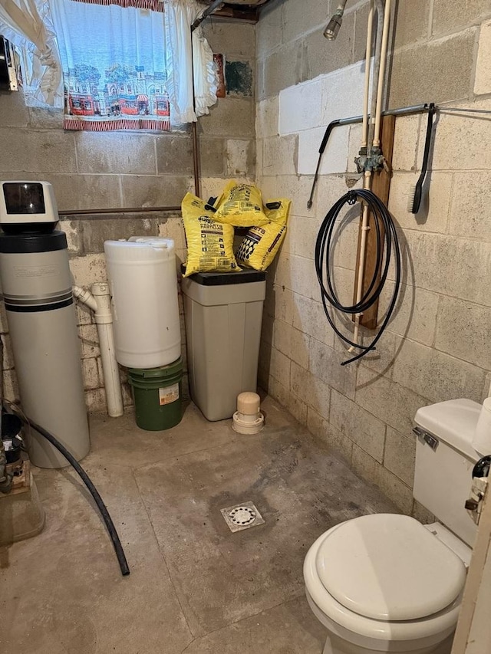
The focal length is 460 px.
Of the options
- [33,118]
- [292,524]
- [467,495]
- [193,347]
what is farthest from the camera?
[193,347]

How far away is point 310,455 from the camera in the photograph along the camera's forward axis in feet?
8.30

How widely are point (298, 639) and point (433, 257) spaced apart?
1.44m

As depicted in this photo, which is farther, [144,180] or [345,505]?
[144,180]

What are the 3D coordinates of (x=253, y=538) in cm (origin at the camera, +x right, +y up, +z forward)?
(3, -91, 196)

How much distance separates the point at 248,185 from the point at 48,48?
130 cm

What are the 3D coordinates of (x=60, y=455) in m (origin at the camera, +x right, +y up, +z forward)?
(-0.97, -0.67, 2.41)

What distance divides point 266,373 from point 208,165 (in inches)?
56.8

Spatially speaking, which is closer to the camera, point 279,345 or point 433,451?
point 433,451

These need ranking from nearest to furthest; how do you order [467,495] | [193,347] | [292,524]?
[467,495] → [292,524] → [193,347]

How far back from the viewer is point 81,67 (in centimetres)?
242

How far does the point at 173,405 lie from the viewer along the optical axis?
2.80 metres

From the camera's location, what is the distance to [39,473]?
2391 millimetres

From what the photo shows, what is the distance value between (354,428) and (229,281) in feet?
3.43

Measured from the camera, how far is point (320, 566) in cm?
129

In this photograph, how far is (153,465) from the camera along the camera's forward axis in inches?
96.4

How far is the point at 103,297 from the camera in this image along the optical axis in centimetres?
272

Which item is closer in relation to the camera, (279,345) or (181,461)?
(181,461)

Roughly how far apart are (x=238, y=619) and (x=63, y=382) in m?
1.37

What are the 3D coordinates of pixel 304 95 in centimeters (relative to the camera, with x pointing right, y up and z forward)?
(31, 122, 240)

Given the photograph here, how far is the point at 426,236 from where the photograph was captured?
5.81 feet

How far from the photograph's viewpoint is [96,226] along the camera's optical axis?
8.82ft

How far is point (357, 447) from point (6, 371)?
2.00m
